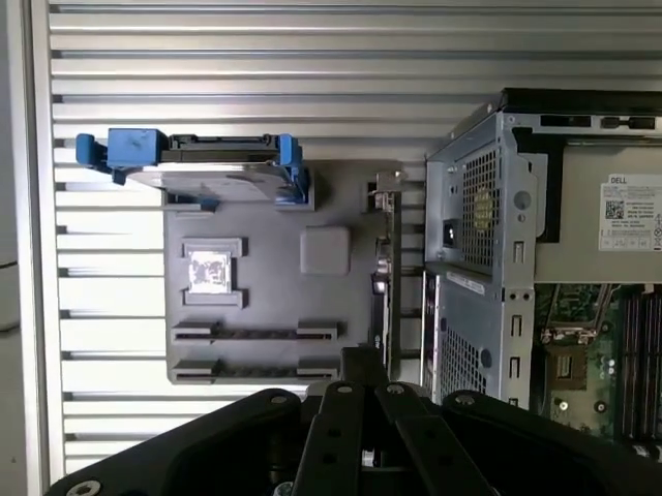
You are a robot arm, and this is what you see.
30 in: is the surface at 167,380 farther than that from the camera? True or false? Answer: False
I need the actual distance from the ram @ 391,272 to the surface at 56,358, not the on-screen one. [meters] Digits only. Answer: 0.322
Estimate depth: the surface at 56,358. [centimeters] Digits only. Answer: 37.7
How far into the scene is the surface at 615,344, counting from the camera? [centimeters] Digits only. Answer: 37.2
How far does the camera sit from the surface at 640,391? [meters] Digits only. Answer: 0.371
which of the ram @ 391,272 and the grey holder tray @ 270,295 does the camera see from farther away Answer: grey holder tray
